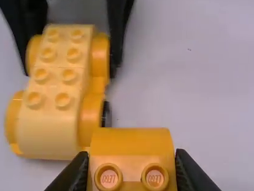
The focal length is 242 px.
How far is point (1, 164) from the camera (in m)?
0.15
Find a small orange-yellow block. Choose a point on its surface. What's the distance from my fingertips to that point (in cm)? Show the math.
Where the fingertips would meet: pixel (133, 164), depth: about 9.5 cm
Small orange-yellow block: pixel (130, 177), depth: about 8.4 cm
Forward = object depth - fingertip depth = 8.4 - 9.5 = -1.1 cm
Right of the fingertips: about -0.1 cm
Down from the fingertips: about 0.1 cm
Total distance = sqrt(forward^2 + right^2 + down^2) = sqrt((-1.1)^2 + (-0.1)^2 + 0.1^2) = 1.1 cm
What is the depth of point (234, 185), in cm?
14.3
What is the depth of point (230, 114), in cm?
16.8
